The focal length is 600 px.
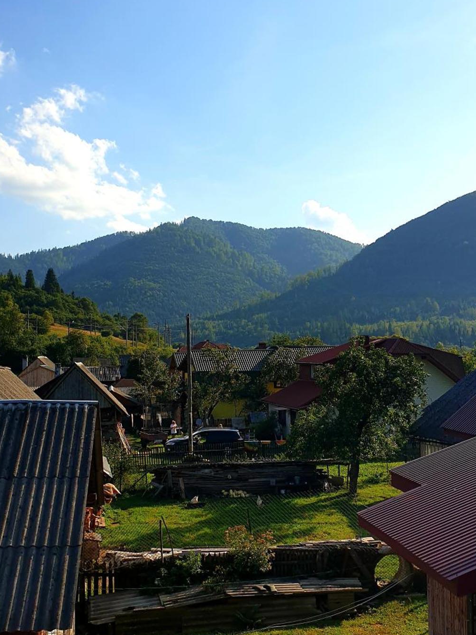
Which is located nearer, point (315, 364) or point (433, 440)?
point (433, 440)

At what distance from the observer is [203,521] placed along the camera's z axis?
23.3 m

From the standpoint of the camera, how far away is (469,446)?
36.2ft

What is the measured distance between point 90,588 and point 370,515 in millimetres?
8411

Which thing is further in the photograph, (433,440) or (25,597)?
(433,440)

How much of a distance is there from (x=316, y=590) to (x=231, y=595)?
1985 mm

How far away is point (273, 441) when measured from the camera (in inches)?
1605

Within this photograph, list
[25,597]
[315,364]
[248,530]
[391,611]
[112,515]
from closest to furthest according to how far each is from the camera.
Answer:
[25,597], [391,611], [248,530], [112,515], [315,364]

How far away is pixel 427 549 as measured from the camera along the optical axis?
7.33 metres

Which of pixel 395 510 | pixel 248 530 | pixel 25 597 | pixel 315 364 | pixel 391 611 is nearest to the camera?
pixel 25 597

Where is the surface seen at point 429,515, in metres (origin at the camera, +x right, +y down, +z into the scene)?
(2.67, 2.77, 8.38)

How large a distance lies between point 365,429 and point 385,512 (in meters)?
17.6

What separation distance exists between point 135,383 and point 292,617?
169 feet

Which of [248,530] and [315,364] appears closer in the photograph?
[248,530]

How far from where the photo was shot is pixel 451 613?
9866 mm

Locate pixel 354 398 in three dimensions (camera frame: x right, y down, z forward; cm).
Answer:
(510, 358, 2639)

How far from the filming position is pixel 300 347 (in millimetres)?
59061

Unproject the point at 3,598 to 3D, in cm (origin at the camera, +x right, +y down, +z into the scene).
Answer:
(-264, 317, 692)

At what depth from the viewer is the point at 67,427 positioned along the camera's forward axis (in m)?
9.07

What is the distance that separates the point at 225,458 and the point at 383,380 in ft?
40.8

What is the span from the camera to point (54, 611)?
6784 millimetres

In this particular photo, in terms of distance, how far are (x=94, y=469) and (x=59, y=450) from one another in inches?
119

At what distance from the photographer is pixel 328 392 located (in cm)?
2812
